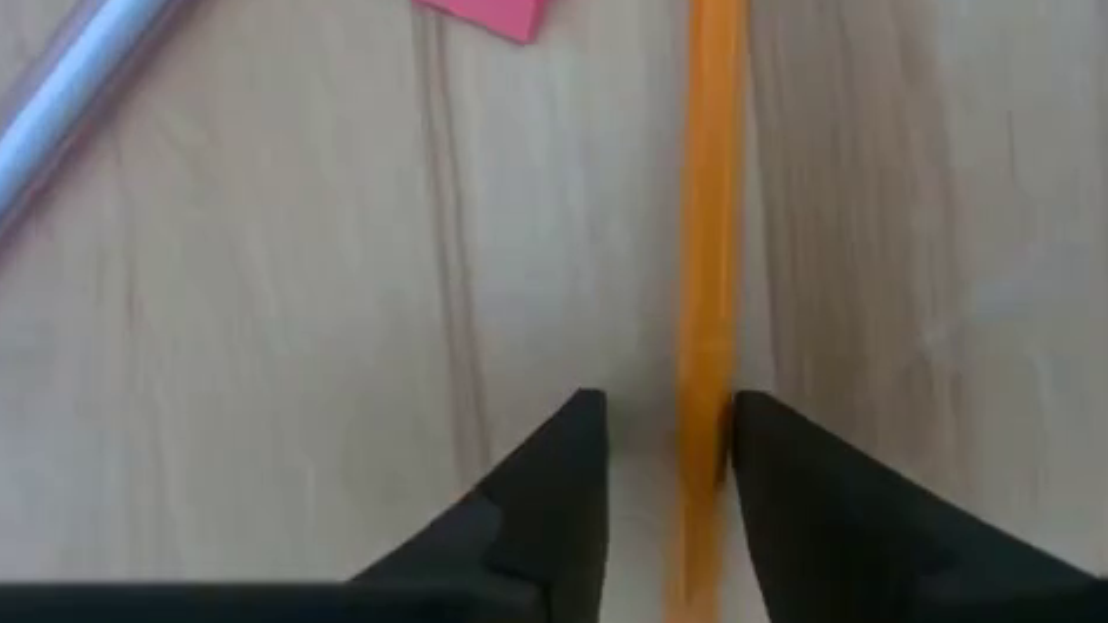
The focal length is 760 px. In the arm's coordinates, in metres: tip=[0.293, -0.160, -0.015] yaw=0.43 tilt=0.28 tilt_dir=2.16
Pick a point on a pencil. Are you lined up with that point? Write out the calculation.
Pencil: at (709, 219)
Where the gripper would land: (676, 428)
Error right in the picture ~ 0.004 m
Error up in the picture ~ 0.030 m
Picture right, in the arm's axes = (cos(yaw), sin(yaw)) = (cos(0.43), sin(0.43)) = (0.909, 0.417)
Picture up, in the arm's axes = (-sin(yaw), cos(yaw)) = (-0.417, 0.909)
Move = error right * picture right + error up * picture up = 0.004 * (0.909, 0.417) + 0.030 * (-0.417, 0.909) = (-0.009, 0.029) m
Goal = tip + move = (0.293, -0.160) + (-0.009, 0.029) = (0.284, -0.131) m
Distance to move = sqrt((-0.009)**2 + 0.029**2) = 0.030 m
Lined up (within 0.02 m)? 0.030 >= 0.02, so no
